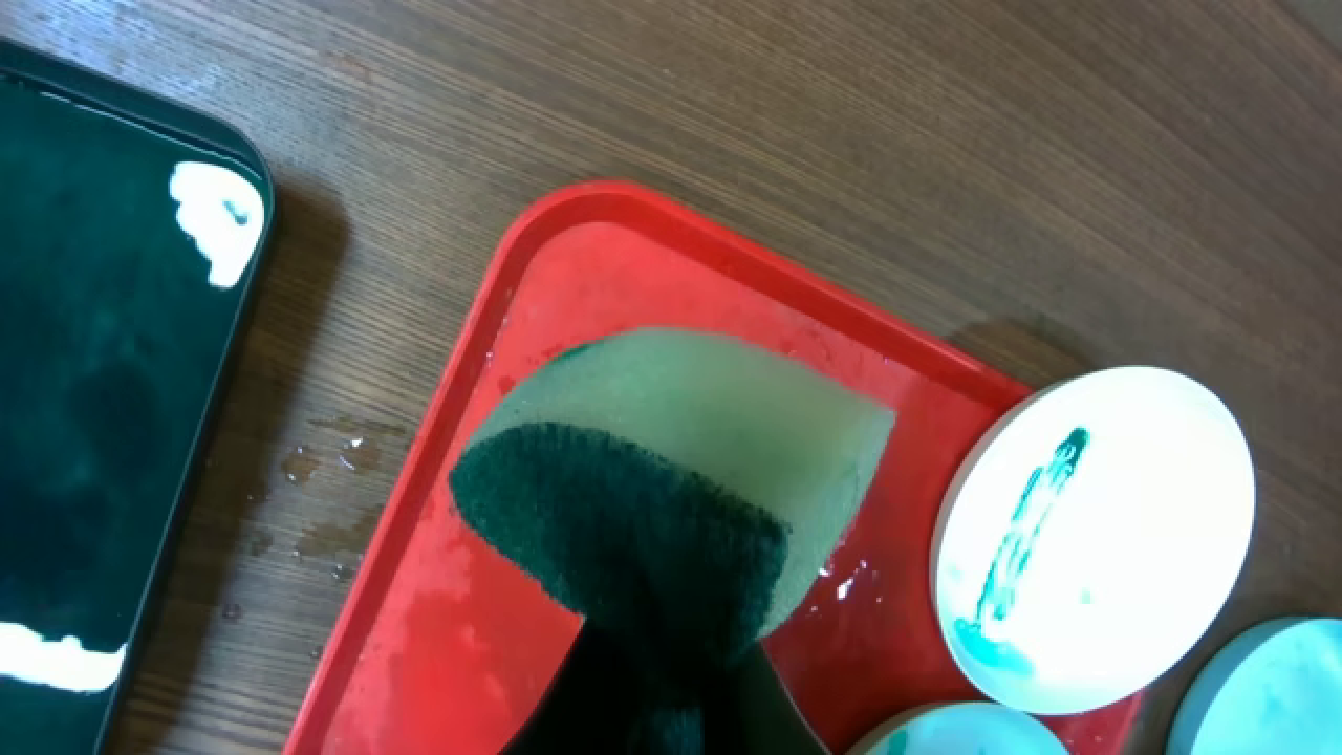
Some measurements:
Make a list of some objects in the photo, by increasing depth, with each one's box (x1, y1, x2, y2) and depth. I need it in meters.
dark green tray: [0, 40, 277, 753]; 0.244 m
red tray: [285, 182, 1027, 755]; 0.281 m
white bowl: [931, 367, 1254, 715]; 0.355 m

